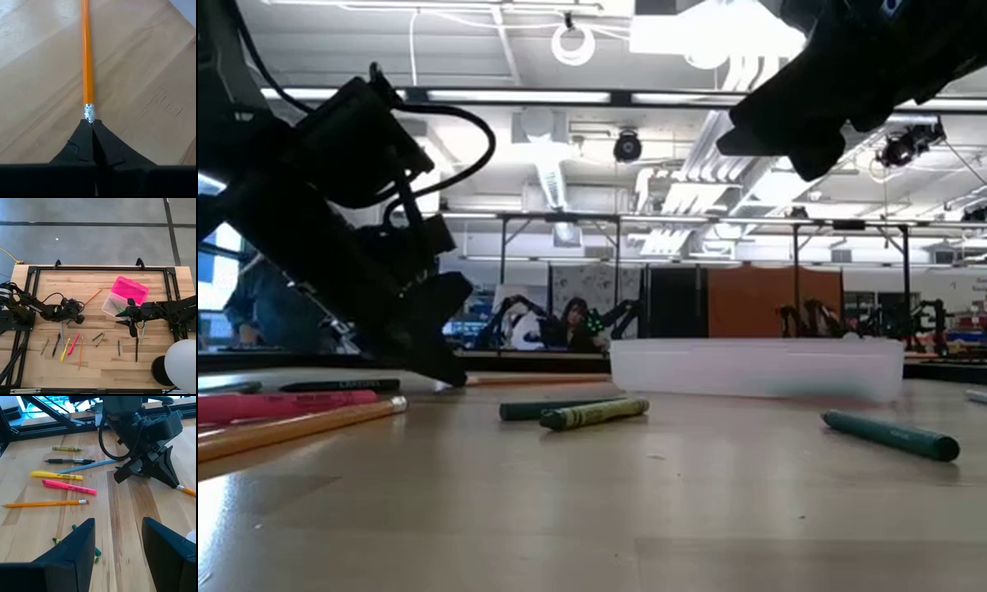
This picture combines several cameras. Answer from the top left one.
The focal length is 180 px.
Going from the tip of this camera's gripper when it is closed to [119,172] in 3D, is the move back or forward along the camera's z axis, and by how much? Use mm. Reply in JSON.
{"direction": "back", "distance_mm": 52}

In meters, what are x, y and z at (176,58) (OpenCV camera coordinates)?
(0.063, -0.032, 0.151)

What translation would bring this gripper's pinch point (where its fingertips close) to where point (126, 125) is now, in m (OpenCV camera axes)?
(0.021, -0.003, 0.006)

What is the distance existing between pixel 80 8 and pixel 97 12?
0.056 ft

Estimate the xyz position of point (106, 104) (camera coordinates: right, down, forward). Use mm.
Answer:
(6, 4, 122)

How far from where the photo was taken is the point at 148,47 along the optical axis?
0.506 feet

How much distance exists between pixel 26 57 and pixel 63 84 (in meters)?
0.040

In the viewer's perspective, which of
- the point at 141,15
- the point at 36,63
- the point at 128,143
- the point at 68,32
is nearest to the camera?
the point at 128,143

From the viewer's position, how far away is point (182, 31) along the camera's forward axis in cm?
16.9

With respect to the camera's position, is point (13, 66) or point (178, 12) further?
point (178, 12)

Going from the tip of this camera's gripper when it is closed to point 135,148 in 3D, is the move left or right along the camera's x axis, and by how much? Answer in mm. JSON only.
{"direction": "right", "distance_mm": 25}

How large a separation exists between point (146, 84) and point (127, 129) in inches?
1.57

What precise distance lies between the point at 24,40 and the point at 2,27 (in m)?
0.027

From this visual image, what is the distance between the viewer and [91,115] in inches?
4.43

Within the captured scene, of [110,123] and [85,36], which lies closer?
[110,123]

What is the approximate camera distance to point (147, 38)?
160 millimetres

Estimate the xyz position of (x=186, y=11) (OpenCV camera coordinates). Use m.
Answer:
(0.083, -0.082, 0.177)

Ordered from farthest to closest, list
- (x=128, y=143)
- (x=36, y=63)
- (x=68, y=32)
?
(x=68, y=32)
(x=36, y=63)
(x=128, y=143)

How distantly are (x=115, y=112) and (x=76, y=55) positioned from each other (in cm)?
5.7

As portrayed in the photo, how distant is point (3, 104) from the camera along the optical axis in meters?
0.112

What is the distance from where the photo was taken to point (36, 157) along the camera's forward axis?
9.9cm

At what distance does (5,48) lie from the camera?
13.6 centimetres

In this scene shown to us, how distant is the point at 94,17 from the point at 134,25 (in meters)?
0.038

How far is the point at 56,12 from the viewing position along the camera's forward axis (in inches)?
6.52

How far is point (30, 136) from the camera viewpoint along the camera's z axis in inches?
4.09

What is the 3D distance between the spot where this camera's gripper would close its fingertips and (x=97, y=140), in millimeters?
28

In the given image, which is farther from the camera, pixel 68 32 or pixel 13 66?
pixel 68 32
